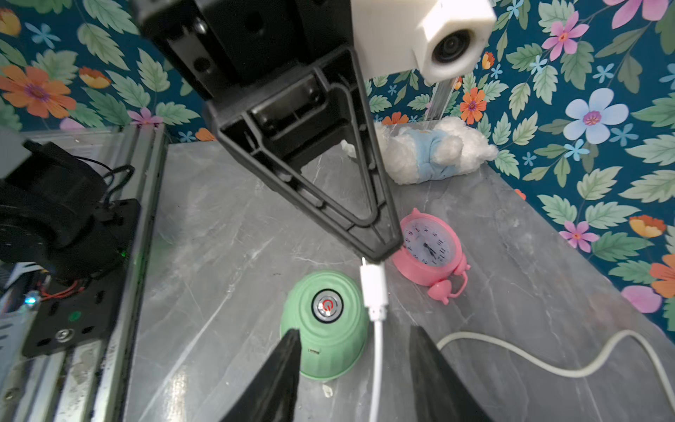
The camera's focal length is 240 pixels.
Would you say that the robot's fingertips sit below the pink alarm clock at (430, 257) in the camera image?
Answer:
Yes.
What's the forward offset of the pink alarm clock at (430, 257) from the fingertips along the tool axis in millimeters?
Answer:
232 mm more.
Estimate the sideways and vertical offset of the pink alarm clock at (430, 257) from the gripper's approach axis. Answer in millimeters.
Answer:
The gripper should go 124 mm right and 142 mm down.
